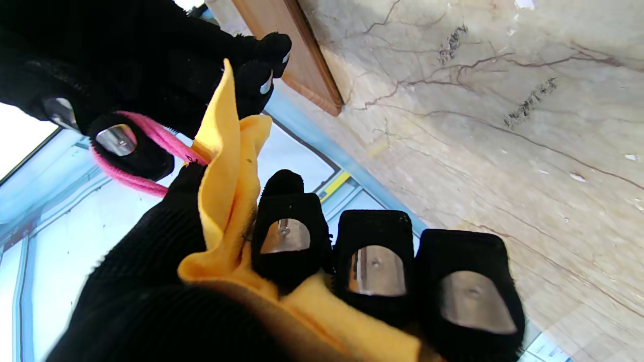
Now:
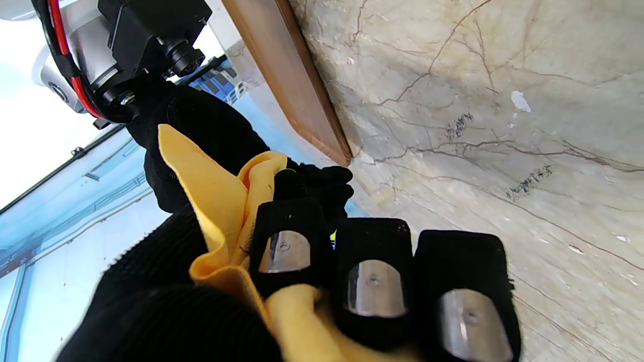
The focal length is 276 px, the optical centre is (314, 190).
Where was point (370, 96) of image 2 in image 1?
[355, 24]
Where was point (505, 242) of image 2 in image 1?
[502, 178]
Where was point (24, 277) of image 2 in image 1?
[29, 248]
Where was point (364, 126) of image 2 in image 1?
[352, 64]
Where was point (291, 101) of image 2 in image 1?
hidden
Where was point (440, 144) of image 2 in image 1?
[432, 71]
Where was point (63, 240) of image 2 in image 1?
[61, 211]
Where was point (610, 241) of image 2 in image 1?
[617, 162]
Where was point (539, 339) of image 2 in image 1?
[534, 278]
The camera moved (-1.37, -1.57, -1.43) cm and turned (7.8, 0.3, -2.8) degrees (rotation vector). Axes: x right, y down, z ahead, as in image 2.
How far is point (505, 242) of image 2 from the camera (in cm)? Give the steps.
Same point in image 1: (502, 178)
Lens distortion: small
Without the rotation = (502, 178) rotated by (-7.8, -0.3, 2.8) degrees = (500, 225)
Shift in y = 225 - 242 = -17 px
Pixels from centre = 225 - 190 = 35 px
Depth = (focal length * move down - pixels from centre * move ahead) / shift = (276 * (-1.57) - 35 * (-1.43)) / (-17) = (-433.32 - (-50.05)) / (-17) = -383.27 / (-17) = 22.5 cm
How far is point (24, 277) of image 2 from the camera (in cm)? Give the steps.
Same point in image 1: (29, 248)
Lens distortion: too large to triangulate
Depth by eye ~ 70.5 cm
